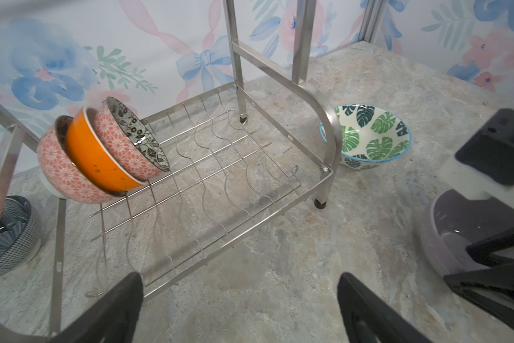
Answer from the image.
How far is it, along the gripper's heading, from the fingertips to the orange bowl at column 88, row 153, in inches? 5.8 in
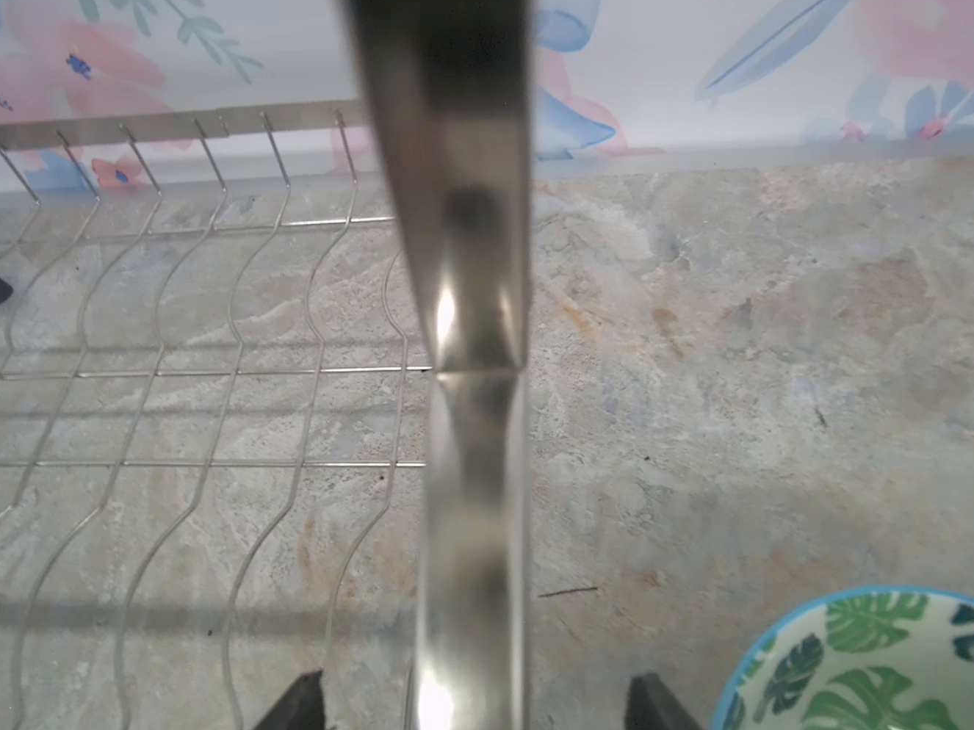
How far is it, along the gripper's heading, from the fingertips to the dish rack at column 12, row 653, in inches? 3.2 in
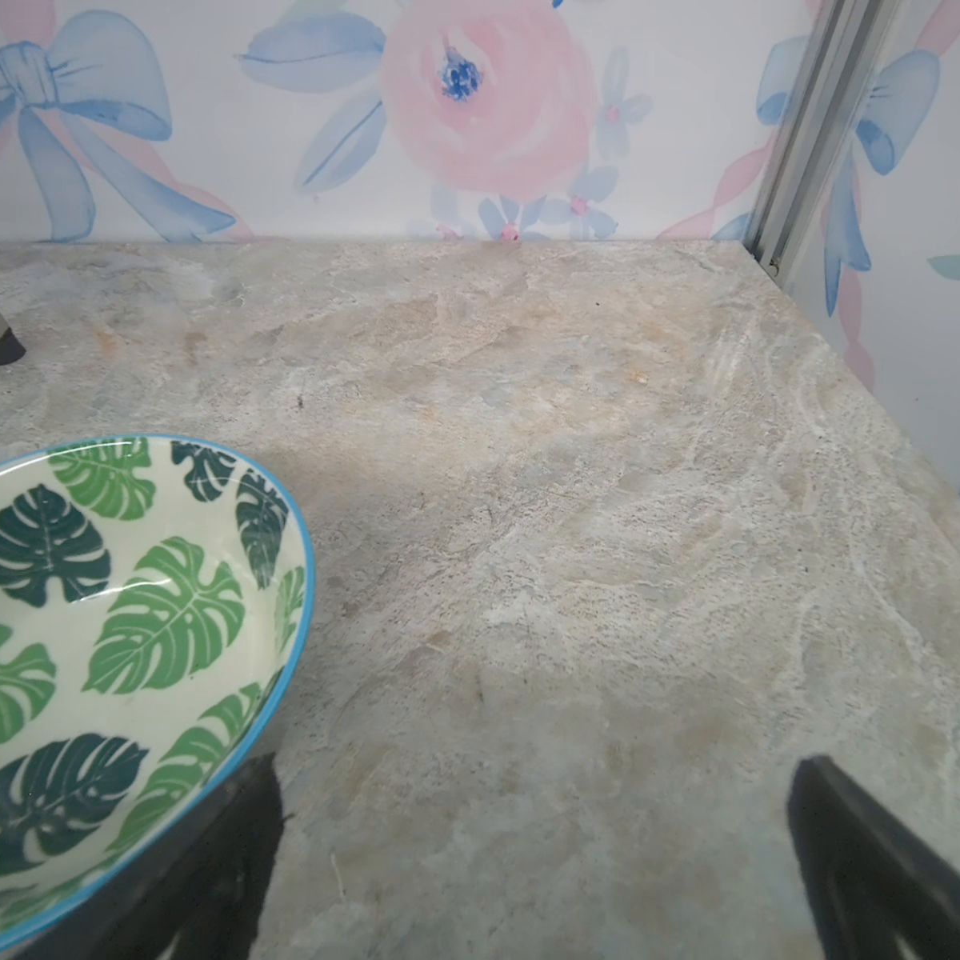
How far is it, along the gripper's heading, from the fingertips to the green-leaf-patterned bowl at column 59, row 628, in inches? 2.8 in
